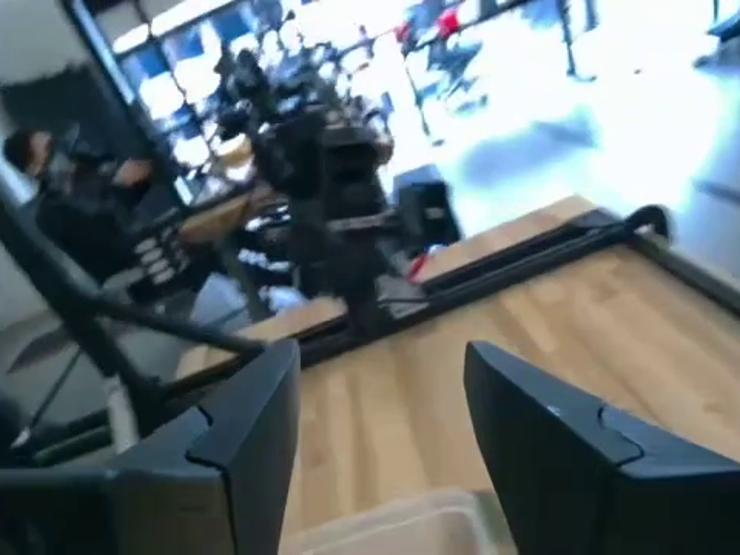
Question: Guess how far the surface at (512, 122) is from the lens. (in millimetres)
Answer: It's roughly 3720 millimetres from the lens.

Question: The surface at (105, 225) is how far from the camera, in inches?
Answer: The camera is 70.1 inches from the surface at (105, 225).

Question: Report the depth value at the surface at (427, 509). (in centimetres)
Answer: That's 39.7 centimetres.

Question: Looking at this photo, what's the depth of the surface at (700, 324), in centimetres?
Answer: Looks like 53.7 centimetres.

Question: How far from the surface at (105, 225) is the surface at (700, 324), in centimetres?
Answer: They're about 182.2 centimetres apart.

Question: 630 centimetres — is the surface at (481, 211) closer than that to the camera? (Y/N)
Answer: Y

